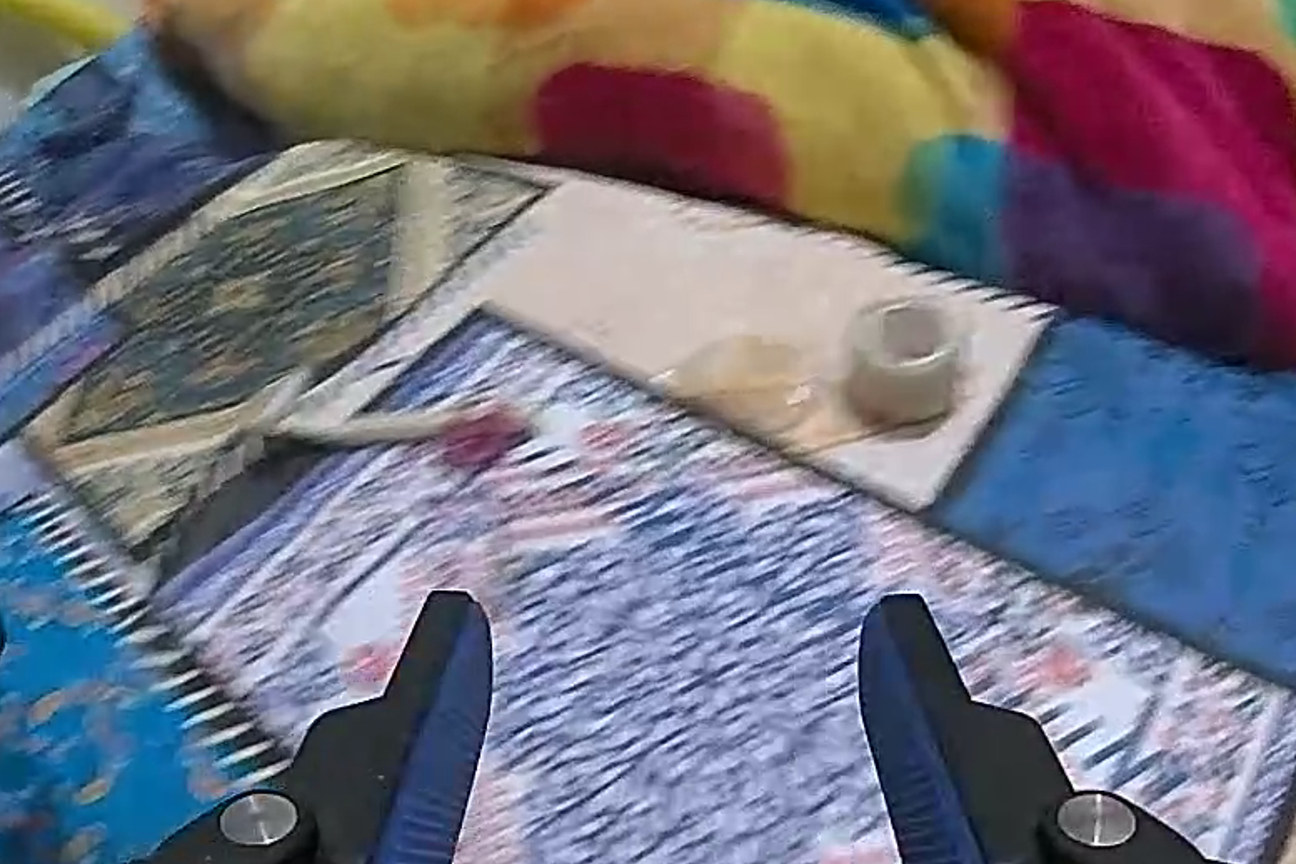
To slide the tape roll toward the centre of the photo, which side of it should I push, right or left? right
To move the view from the pink wrapper over to the tape roll, should the frame pan left or right? right
